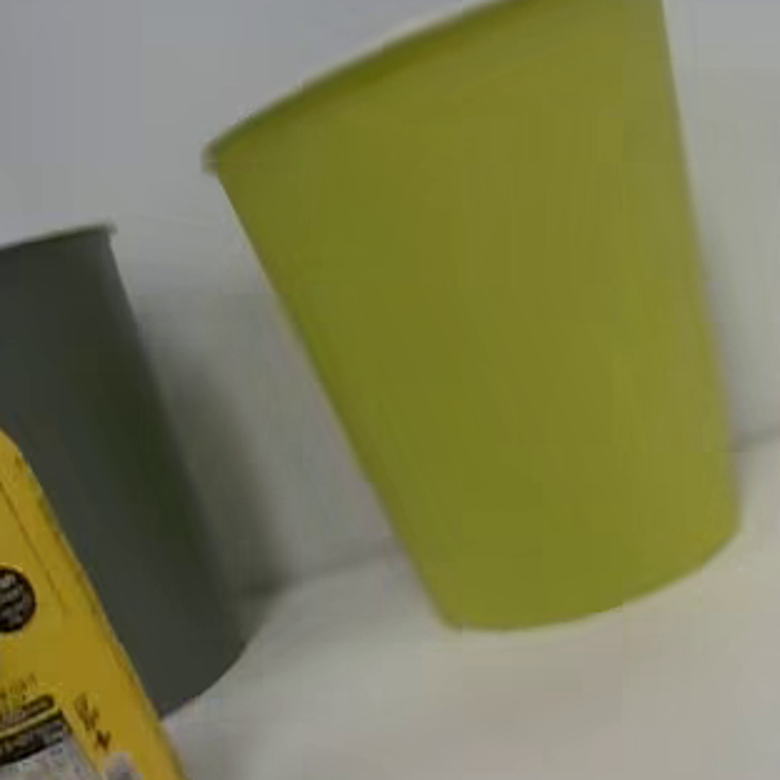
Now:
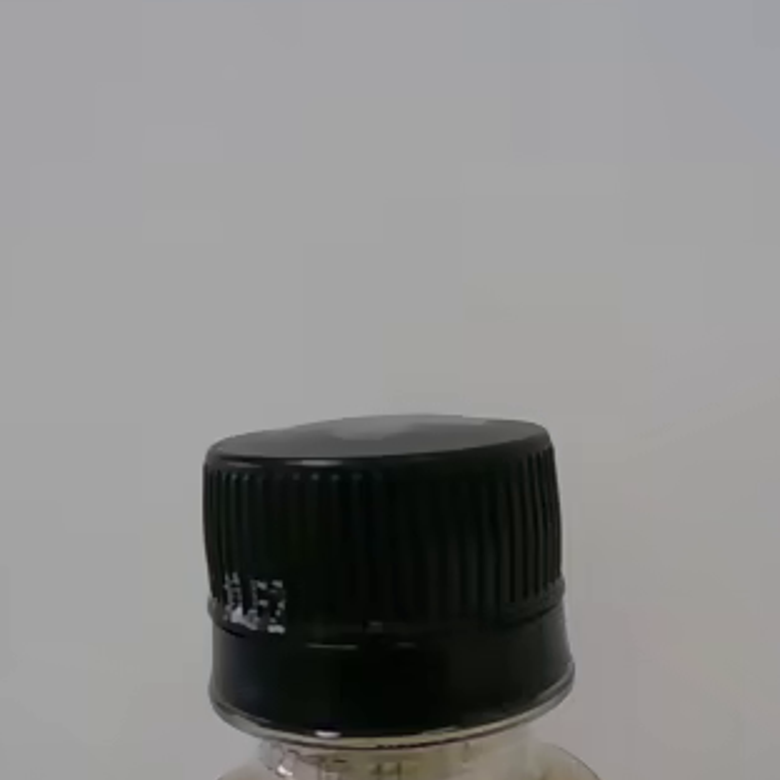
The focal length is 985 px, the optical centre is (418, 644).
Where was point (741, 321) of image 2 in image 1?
out of view
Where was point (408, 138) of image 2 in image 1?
out of view
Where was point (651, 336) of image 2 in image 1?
out of view
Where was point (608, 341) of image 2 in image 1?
out of view
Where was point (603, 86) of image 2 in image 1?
out of view
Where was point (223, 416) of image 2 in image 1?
out of view
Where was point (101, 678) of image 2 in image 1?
out of view
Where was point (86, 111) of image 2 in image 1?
out of view
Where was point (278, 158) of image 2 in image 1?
out of view
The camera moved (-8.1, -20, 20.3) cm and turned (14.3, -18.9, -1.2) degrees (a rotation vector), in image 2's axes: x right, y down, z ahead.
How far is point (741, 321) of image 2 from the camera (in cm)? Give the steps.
Match in image 1: out of view, so can't triangulate
Depth by eye ≈ 35.4 cm
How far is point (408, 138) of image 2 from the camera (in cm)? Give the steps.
Match in image 1: out of view, so can't triangulate
Depth by eye ≈ 38.5 cm
